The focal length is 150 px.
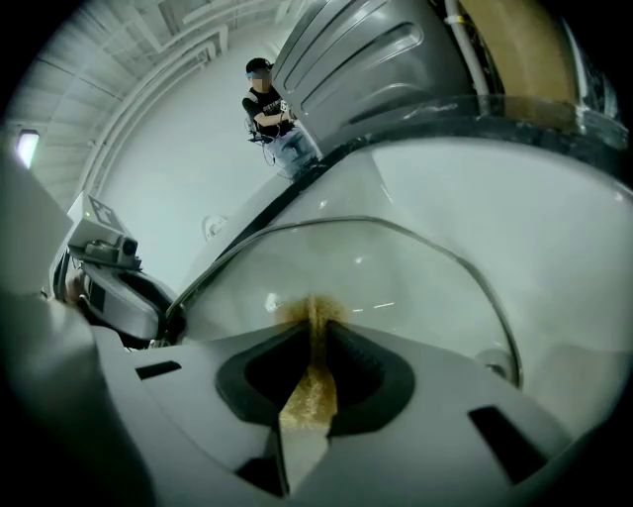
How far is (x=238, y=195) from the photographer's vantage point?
180.0cm

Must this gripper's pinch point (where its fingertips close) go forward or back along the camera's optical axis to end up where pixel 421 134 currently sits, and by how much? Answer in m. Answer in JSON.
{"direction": "back", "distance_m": 0.023}

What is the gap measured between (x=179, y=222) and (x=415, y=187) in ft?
8.222

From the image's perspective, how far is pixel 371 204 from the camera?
0.167 m

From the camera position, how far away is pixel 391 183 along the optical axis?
156 millimetres

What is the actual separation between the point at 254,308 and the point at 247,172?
207.9 centimetres

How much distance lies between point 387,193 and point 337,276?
11.6cm

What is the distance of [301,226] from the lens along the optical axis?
16.4 cm

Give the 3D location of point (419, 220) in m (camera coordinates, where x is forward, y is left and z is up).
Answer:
(0.149, -0.115, 0.036)

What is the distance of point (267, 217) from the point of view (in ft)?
0.487

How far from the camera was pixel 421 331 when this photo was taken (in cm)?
11.8

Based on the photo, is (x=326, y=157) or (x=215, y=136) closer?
(x=326, y=157)

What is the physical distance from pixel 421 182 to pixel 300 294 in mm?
170

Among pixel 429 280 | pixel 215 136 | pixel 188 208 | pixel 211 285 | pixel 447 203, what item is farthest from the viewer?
pixel 188 208

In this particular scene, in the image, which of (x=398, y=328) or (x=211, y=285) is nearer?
(x=398, y=328)

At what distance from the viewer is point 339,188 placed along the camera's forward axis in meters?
0.163

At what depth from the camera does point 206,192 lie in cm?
161.7

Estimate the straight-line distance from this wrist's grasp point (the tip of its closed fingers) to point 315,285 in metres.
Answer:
0.056

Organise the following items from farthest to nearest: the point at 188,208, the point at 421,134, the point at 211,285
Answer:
the point at 188,208 > the point at 211,285 > the point at 421,134

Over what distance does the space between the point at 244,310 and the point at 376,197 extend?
20.3 centimetres

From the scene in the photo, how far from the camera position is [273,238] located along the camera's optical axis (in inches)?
6.36

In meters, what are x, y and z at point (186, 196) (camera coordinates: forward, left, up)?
(1.523, 1.724, 0.727)

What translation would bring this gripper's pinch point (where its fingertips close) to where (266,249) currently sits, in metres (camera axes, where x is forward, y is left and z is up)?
(0.057, 0.051, 0.056)

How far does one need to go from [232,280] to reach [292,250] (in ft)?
0.265

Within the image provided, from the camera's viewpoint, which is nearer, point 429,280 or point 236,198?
point 429,280

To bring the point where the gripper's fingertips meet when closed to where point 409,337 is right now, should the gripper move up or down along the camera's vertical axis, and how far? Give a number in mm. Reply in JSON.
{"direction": "down", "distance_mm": 28}

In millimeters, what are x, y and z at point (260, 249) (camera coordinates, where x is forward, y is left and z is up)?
(163, 65, 3)
